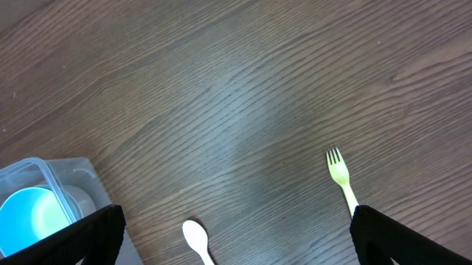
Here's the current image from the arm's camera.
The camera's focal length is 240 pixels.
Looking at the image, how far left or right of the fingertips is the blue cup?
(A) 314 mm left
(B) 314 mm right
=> (A) 314 mm left
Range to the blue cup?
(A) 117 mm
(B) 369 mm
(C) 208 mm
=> (B) 369 mm
